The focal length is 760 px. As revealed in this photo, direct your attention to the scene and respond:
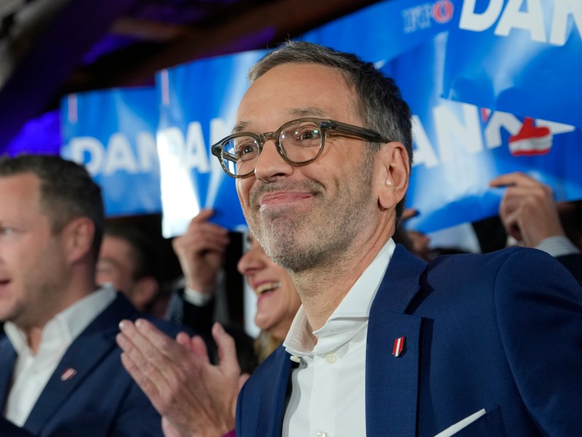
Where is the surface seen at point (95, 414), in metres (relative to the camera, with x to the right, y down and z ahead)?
(-0.58, 0.58, 2.25)

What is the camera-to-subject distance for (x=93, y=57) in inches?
204

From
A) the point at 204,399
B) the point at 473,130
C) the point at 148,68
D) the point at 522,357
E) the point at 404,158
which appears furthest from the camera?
the point at 148,68

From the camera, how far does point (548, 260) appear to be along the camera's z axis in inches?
49.4

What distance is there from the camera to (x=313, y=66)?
61.7 inches

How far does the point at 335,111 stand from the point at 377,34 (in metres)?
1.17

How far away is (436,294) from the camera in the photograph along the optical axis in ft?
4.42

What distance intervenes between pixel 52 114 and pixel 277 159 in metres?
4.50

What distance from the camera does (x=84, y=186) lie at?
289 cm

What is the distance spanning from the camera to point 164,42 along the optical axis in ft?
16.1

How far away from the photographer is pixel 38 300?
2.64m

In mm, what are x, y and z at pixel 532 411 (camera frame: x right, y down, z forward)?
(362, 290, 1134)

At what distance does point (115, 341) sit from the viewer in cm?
250

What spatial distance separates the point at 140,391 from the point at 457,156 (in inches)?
47.5

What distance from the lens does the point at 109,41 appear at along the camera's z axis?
4.94 metres

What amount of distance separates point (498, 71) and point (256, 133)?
664 millimetres

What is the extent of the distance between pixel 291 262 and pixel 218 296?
206 centimetres

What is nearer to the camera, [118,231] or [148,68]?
[118,231]

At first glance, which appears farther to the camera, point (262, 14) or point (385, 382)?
point (262, 14)

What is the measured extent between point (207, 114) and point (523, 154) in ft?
4.26

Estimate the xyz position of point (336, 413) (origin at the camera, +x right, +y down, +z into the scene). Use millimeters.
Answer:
(84, 358, 1390)

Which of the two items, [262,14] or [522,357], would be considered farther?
[262,14]

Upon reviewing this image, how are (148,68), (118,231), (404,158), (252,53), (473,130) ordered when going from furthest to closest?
1. (148,68)
2. (118,231)
3. (252,53)
4. (473,130)
5. (404,158)
